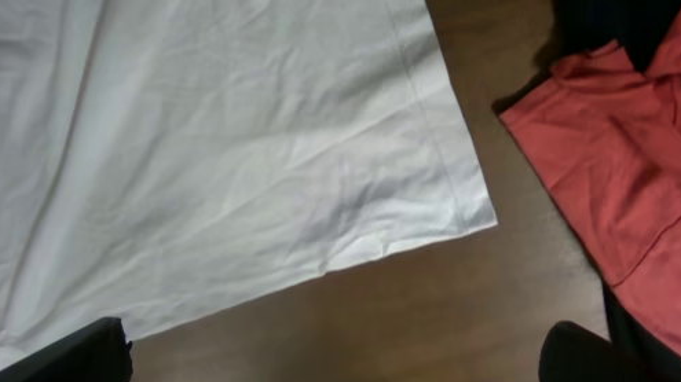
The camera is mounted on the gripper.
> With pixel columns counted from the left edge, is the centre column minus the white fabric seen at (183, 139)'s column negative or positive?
Positive
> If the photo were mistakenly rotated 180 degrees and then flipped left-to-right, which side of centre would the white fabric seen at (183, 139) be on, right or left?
Left
